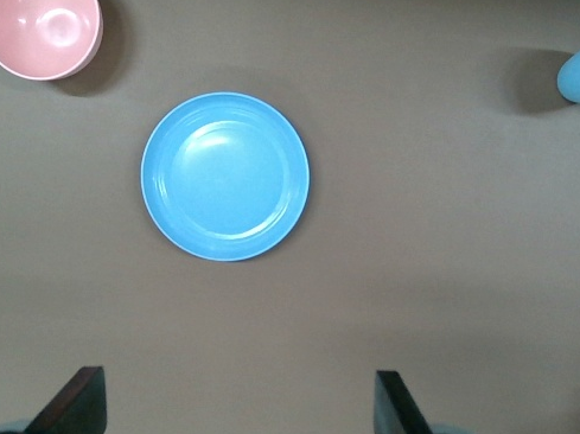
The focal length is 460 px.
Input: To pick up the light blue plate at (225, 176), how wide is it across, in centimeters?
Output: 20 centimeters
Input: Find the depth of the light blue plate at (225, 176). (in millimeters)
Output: 560 millimeters
